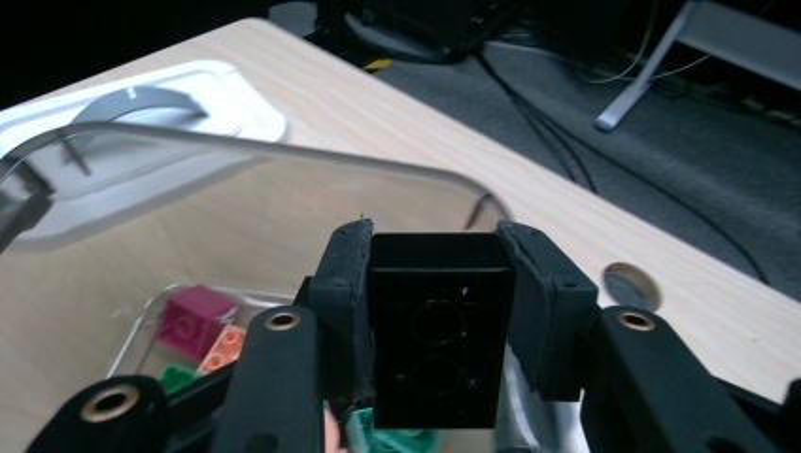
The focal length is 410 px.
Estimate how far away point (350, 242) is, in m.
0.090
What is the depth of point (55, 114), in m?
0.380
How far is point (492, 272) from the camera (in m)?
0.083
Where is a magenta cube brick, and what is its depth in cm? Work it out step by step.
Position in the image: (199, 312)
Edge pixels: (180, 349), (210, 288)
Span in the image = √((210 − 180)² + (349 − 288)²) = 68 px
Real span ≈ 4.1 cm
Distance = focal length × real span ÷ span in the image = 410 × 4.1 ÷ 68 = 24.7 cm
